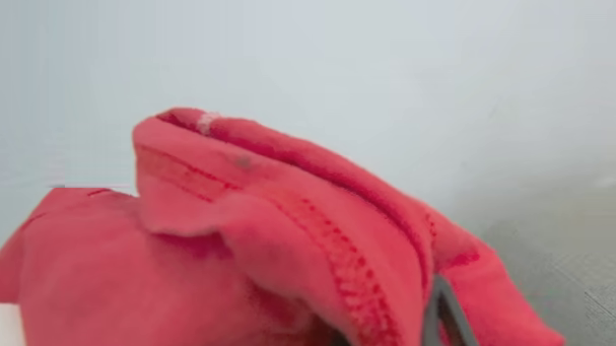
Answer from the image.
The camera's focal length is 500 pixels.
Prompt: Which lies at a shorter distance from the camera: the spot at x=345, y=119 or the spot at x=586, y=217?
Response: spot at x=586, y=217

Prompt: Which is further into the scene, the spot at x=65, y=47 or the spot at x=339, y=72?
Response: spot at x=339, y=72

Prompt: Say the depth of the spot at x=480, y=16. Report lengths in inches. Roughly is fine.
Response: 28

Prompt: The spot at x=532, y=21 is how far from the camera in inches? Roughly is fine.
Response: 30

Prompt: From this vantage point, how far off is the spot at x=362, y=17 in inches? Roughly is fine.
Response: 26

